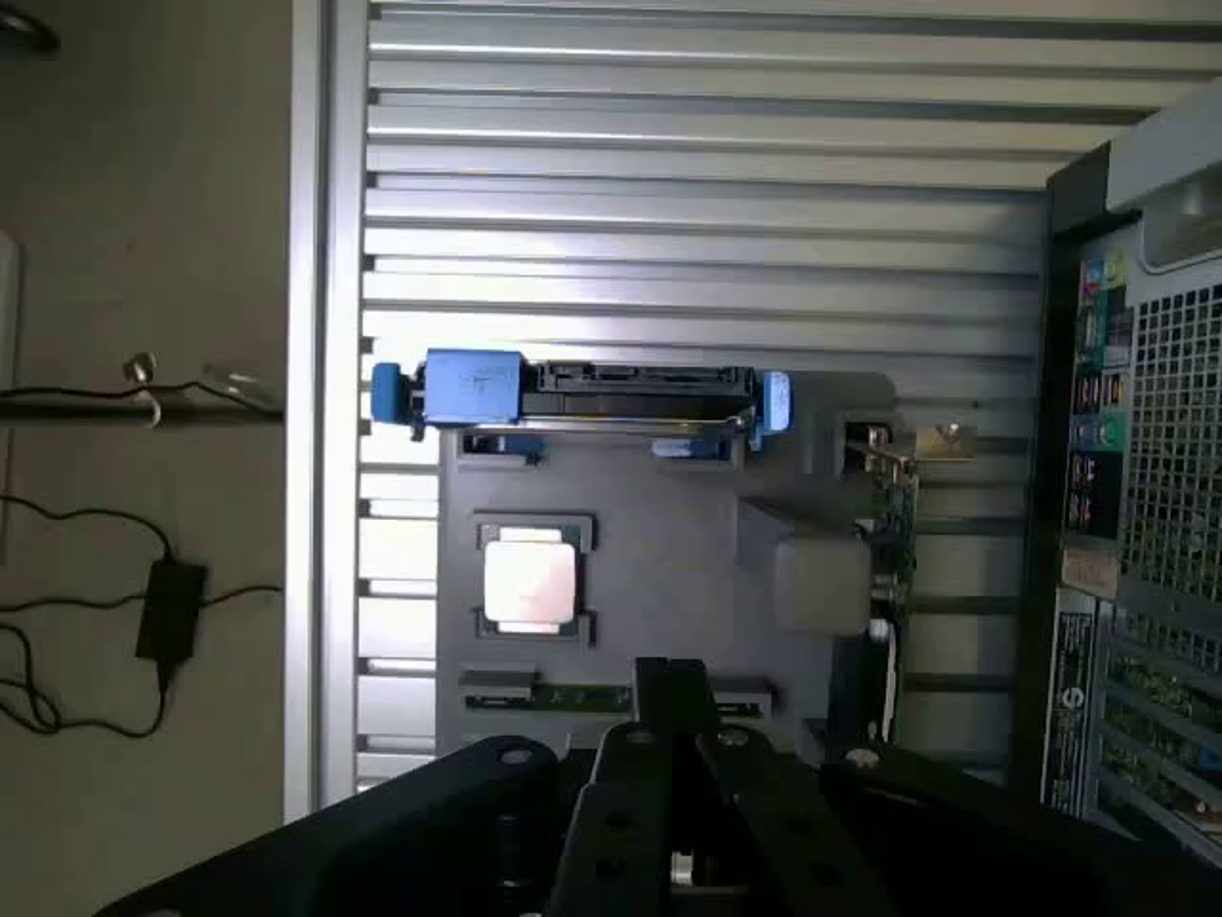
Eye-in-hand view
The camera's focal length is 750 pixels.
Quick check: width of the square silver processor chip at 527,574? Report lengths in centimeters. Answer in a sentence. To fit around the square silver processor chip at 527,574, the fingers should spread 4.3 cm.
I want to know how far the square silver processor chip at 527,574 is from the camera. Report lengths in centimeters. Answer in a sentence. The range from the camera to the square silver processor chip at 527,574 is 34.9 cm.
